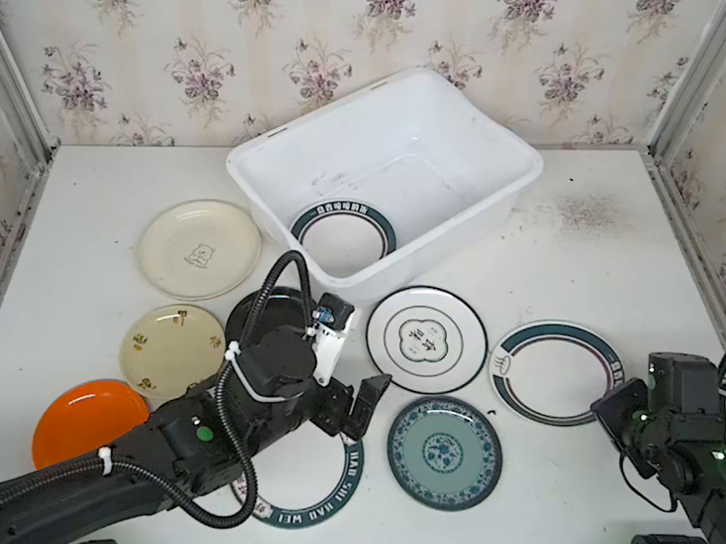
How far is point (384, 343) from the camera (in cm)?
97.0
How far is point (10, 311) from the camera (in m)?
1.013
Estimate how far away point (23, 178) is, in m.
1.226
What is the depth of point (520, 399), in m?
0.902
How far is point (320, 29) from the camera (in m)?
1.129
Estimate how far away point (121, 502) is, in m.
0.512
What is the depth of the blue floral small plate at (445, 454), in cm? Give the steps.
Edges: (405, 495), (485, 414)
Real size ≈ 15.3 cm
Apparent size = √((485 - 405)² + (495 - 414)²) = 114 px
Focal length ≈ 650 px
Depth = focal length · real size / apparent size = 650 · 15.3 / 114 = 87.2 cm
